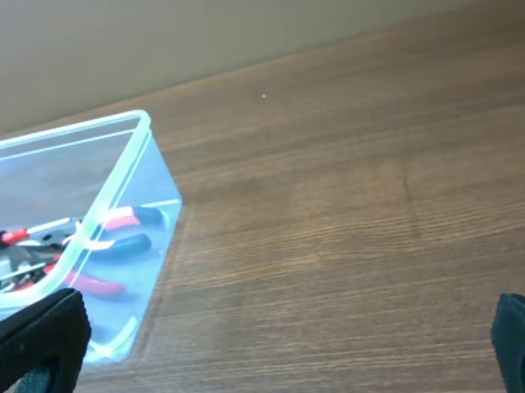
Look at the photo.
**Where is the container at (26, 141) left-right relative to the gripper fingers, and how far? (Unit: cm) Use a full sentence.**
Centering the tool tip on the container at (26, 141) calls for a sideways translation of 24.4 cm to the left.

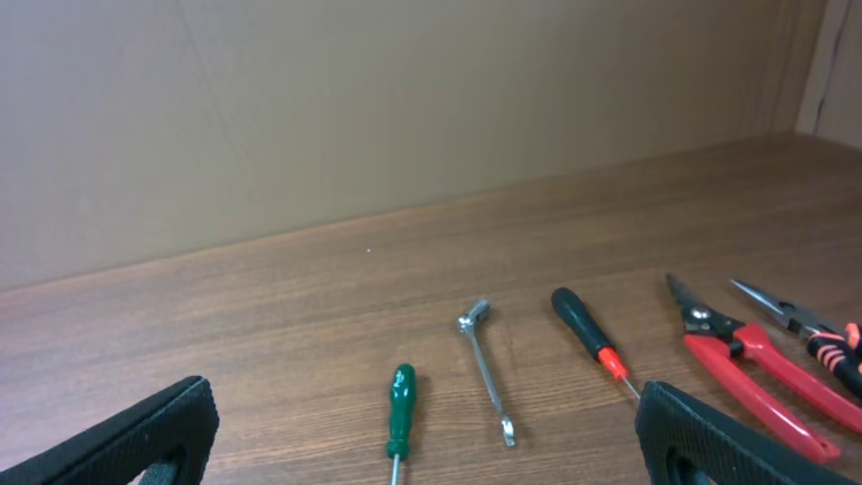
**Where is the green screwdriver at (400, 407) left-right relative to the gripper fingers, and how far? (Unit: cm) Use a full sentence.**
Centering the tool tip on the green screwdriver at (400, 407) calls for a sideways translation of 1.9 cm to the left.

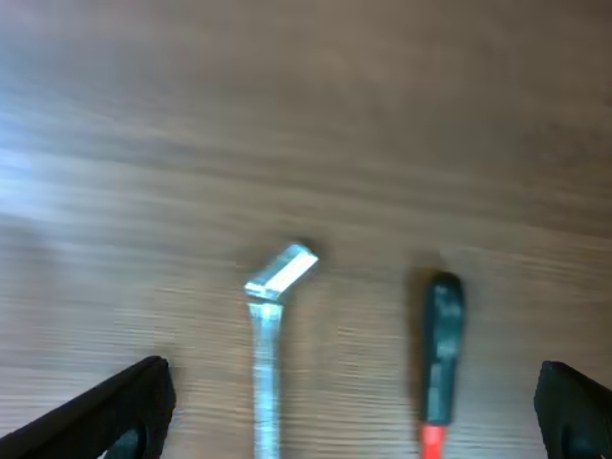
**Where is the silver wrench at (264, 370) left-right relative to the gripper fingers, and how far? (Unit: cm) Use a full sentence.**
Centering the tool tip on the silver wrench at (264, 370) calls for a sideways translation of 4.6 cm to the left.

